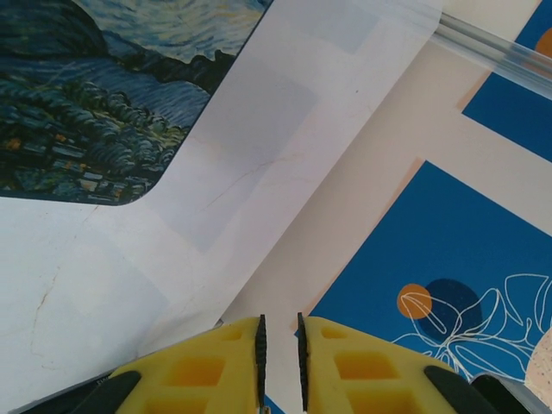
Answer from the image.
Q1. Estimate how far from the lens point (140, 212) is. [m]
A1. 0.252 m.

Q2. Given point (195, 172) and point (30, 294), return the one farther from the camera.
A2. Point (195, 172).

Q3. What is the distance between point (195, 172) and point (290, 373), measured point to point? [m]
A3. 0.510 m.

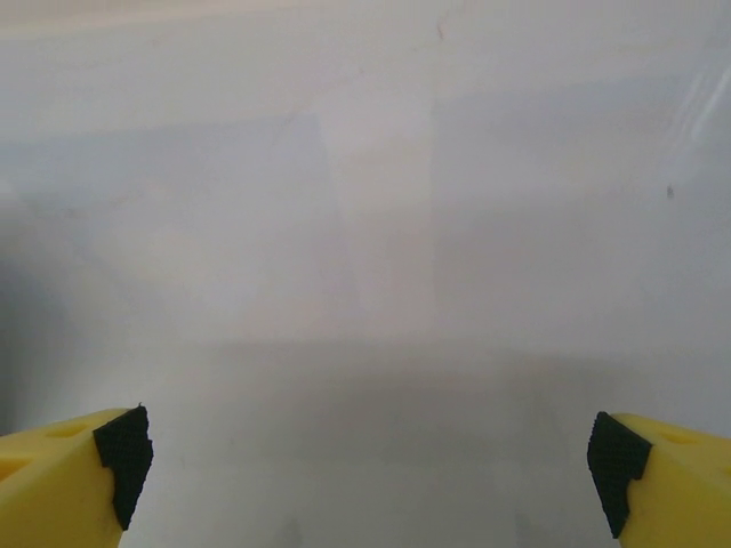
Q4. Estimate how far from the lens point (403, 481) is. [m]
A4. 0.140 m.

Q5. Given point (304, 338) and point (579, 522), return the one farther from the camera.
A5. Point (304, 338).

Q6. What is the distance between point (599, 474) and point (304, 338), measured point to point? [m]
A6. 0.111 m.

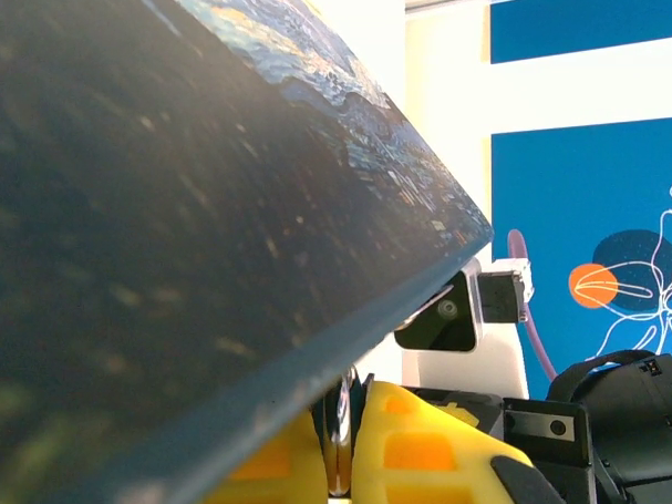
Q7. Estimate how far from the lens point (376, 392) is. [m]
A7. 0.086 m.

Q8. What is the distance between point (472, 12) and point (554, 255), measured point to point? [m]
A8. 0.404 m.

